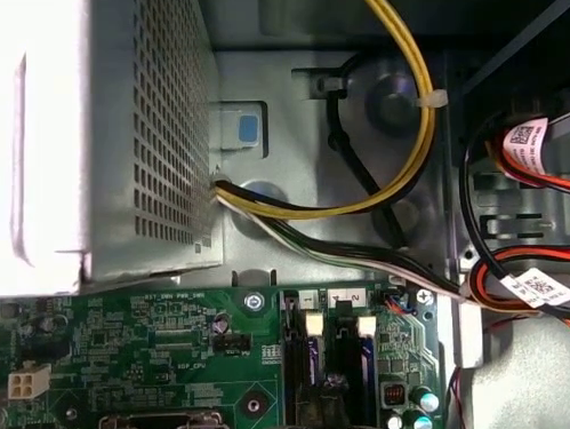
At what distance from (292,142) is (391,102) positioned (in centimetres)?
5.0

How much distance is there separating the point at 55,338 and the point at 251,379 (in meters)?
0.08

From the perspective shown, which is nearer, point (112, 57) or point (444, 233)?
point (112, 57)

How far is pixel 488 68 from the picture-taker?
0.18 metres

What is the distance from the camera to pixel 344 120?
0.21 metres

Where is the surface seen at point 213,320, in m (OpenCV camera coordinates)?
(-0.030, 0.045, 0.189)

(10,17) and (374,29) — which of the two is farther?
(374,29)

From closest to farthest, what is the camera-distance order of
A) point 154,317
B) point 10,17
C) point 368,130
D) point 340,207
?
point 10,17 → point 340,207 → point 154,317 → point 368,130

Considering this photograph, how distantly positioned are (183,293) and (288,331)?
0.05m

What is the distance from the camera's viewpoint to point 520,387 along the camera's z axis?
0.21m

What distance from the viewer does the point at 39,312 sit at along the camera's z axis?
0.19 m

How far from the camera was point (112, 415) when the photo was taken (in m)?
0.18

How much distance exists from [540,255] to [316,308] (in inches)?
3.46

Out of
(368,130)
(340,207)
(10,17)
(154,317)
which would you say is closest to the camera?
(10,17)

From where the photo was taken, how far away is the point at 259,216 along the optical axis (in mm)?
183

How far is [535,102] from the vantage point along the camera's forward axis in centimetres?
13.8

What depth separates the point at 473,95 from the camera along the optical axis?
0.638ft

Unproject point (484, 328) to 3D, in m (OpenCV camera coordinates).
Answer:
(0.092, 0.053, 0.205)

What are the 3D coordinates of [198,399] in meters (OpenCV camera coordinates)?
(-0.036, 0.077, 0.187)

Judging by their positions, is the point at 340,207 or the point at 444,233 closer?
the point at 340,207

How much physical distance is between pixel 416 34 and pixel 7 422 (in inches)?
9.34

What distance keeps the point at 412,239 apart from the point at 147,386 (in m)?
0.13

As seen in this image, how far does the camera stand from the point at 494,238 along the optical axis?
202 millimetres
